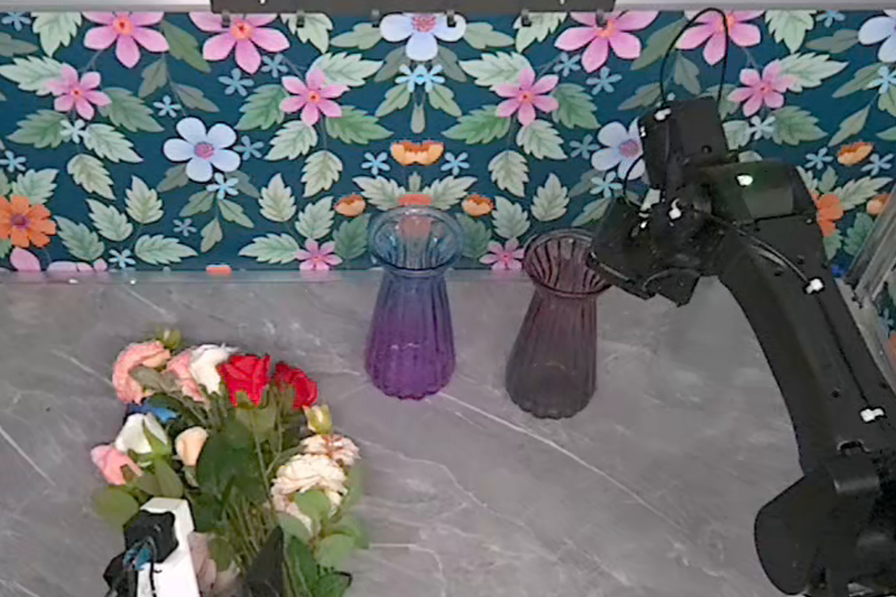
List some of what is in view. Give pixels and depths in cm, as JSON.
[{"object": "purple blue glass vase", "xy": [410, 305], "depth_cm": 97.0}, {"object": "artificial flower bunch", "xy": [236, 449], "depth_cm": 96.7}]
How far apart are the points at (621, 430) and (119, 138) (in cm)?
66.3
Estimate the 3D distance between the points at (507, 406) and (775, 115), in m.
0.45
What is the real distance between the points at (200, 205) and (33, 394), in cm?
30.2
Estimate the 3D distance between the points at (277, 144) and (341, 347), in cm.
25.0
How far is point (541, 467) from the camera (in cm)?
105.0
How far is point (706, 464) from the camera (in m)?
1.06
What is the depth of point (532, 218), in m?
1.20
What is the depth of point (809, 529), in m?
0.61
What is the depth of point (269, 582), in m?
0.73
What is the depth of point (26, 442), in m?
1.07
